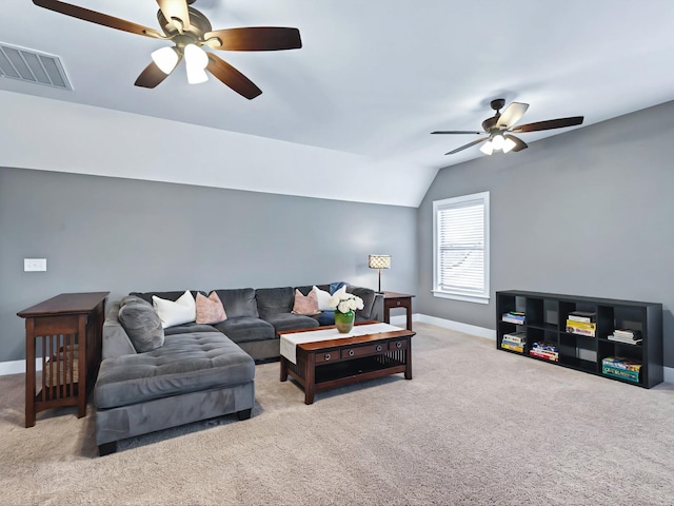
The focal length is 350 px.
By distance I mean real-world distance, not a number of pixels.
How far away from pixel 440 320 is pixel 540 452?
12.9 ft

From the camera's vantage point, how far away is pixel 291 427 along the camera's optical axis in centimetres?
263

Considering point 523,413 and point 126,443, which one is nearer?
point 126,443

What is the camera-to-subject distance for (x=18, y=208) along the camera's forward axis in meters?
3.84

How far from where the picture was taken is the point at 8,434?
2.50m

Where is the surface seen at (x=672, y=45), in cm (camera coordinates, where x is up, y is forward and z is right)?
(148, 253, 240)

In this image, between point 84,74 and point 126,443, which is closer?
point 126,443

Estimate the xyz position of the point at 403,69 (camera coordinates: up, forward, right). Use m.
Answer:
(1.47, 2.83, 0.54)

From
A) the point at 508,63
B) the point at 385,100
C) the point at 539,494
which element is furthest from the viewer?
the point at 385,100

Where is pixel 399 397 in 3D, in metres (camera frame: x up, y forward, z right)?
(-1.30, 3.16, 0.56)

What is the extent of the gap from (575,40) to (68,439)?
4.47 metres

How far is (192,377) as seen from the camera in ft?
8.34

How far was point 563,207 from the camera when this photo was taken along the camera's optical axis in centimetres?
444

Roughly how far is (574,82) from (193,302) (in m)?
4.49

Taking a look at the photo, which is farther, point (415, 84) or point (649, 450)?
point (415, 84)

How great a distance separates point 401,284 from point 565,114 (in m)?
3.68

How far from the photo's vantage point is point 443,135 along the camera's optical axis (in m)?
4.43

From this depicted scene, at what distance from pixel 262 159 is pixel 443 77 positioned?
2.60 m

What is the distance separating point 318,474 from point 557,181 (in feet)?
14.4

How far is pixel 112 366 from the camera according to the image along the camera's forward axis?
2.48 meters

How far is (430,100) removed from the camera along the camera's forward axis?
3.40 m

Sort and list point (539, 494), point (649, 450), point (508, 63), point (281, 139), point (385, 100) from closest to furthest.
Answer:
point (539, 494), point (649, 450), point (508, 63), point (385, 100), point (281, 139)

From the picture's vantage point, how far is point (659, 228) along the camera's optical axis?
3.63 m
